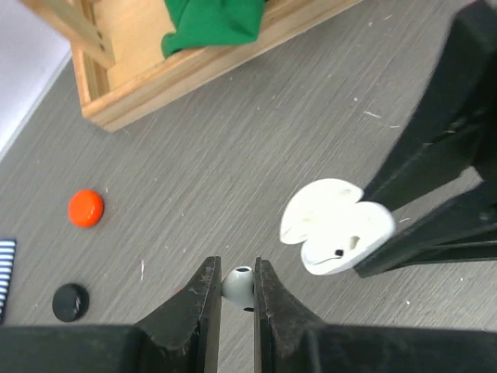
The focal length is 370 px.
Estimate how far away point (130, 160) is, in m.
0.47
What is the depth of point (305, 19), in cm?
39.8
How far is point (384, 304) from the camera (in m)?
0.34
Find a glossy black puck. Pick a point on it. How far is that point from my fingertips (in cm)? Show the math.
Where the fingertips would meet: pixel (234, 265), depth ≈ 14.9 cm
Glossy black puck: pixel (70, 297), depth ≈ 44.7 cm
Ahead = object depth − fingertip depth = 44.7 − 14.9 = 29.8 cm
Right of the fingertips ≈ -20.6 cm
Down from the fingertips ≈ 7.4 cm
Total distance = √(ahead² + right² + down²) = √(29.8² + (-20.6)² + 7.4²) = 37.0 cm
